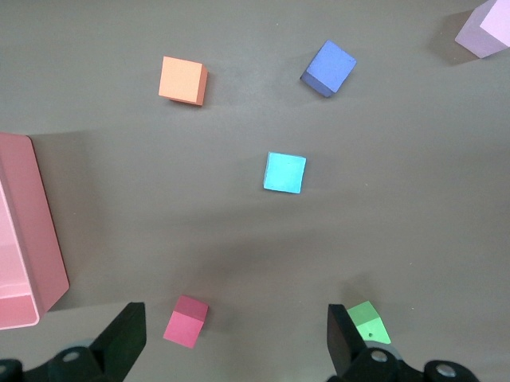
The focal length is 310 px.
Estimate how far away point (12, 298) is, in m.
0.594
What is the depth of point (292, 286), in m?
0.609
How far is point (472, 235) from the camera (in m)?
0.597
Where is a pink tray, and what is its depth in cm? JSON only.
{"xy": [45, 239], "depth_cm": 54.1}
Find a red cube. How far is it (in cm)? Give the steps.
Position in the image: (186, 321)
Edges: (171, 315), (202, 328)
Apparent span = sqrt((202 - 171)^2 + (328 - 315)^2) = 34 px
True span: about 5.9 cm
Depth = focal length * true span / apparent span = 310 * 5.9 / 34 = 53.8 cm
